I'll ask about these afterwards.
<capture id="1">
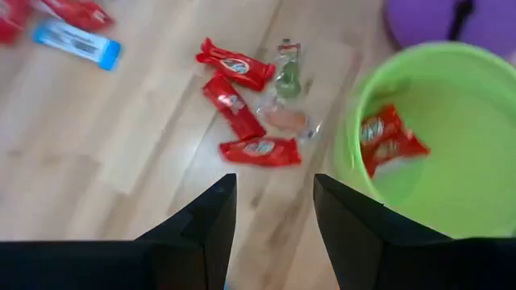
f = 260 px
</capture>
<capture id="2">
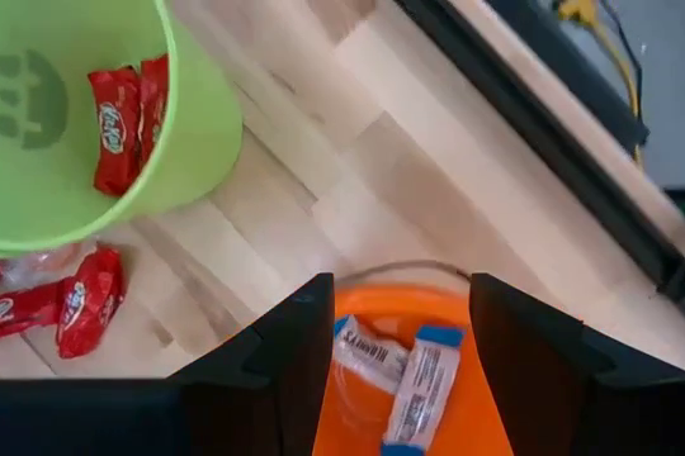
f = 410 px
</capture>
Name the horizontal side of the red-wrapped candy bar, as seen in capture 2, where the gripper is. right
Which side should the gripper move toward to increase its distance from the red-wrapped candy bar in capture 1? left
